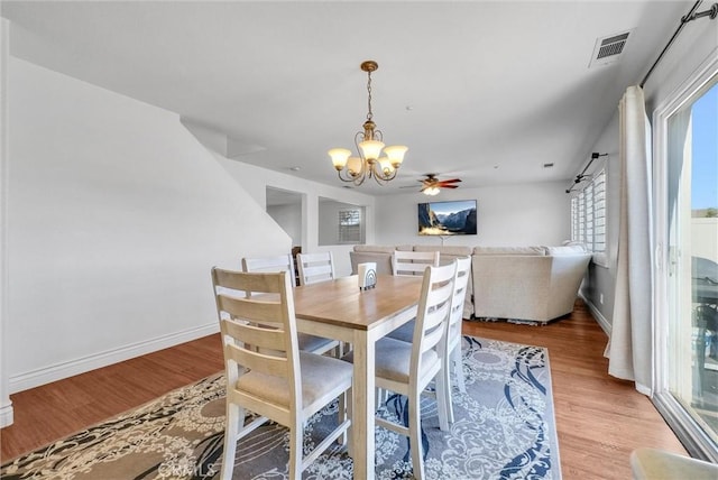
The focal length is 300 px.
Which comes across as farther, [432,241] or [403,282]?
[432,241]

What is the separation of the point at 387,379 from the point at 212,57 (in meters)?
2.44

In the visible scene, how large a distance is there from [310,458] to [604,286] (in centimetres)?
382

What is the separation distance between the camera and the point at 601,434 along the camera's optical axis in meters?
1.65

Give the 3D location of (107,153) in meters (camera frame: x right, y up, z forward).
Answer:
(-2.21, 0.76, 2.63)

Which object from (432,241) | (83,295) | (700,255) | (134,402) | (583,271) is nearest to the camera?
(700,255)

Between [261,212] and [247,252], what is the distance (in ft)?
1.93

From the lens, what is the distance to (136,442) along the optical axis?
5.28ft

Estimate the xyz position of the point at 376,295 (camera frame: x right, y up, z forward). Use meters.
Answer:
(0.10, -0.32, 1.75)

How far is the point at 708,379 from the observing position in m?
1.64

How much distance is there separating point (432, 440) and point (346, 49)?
2.48 metres

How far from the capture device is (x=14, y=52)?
212 centimetres

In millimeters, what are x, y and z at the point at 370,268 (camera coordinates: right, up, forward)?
(77, -188, 1968)

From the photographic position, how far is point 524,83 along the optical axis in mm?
2523

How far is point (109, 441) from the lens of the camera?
5.32ft

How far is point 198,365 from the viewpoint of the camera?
2.60 metres

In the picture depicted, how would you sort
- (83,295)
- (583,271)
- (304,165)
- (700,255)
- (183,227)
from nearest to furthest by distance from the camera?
(700,255) < (83,295) < (183,227) < (583,271) < (304,165)

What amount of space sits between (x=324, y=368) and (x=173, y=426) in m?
1.10

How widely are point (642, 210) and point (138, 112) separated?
4236 mm

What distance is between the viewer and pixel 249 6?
5.56 feet

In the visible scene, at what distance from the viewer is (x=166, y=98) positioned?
279 cm

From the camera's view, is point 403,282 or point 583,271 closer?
point 403,282

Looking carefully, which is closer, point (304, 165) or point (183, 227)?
point (183, 227)
